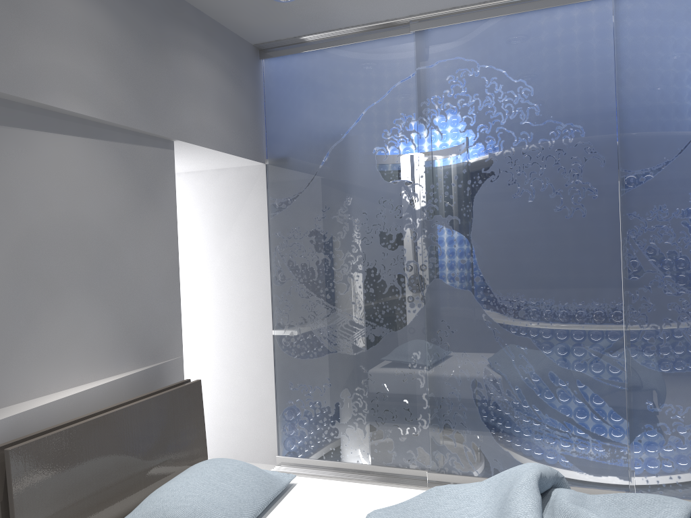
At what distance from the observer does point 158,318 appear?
2.89 metres

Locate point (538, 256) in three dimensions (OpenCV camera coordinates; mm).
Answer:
(1061, -13, 3296)

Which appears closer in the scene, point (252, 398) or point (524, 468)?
point (524, 468)

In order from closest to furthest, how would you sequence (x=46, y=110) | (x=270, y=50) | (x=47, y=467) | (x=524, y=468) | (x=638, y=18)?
(x=47, y=467) < (x=524, y=468) < (x=46, y=110) < (x=638, y=18) < (x=270, y=50)

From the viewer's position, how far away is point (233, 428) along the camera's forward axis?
409 cm

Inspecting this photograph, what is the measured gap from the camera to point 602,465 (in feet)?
10.5

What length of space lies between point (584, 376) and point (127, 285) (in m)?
2.39

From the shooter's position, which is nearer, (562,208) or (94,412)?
(94,412)

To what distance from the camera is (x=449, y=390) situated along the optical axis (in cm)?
350

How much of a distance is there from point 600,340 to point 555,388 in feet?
1.17

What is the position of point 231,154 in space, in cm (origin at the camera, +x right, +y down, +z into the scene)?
(-67, -62, 354)

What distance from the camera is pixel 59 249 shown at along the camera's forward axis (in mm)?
2358

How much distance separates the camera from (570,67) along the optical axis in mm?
3210

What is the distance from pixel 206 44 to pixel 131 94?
0.77 meters

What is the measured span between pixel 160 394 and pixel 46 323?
0.56 metres

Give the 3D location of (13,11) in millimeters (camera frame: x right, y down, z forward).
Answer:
(-1180, -880, 2124)

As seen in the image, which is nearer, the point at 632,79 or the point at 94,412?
the point at 94,412

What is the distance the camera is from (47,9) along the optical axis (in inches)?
89.4

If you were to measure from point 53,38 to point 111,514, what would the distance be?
182cm

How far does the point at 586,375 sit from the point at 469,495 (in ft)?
4.24

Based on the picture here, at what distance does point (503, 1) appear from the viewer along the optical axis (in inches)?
130

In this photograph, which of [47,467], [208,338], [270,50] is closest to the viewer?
[47,467]

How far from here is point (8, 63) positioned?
6.88 ft
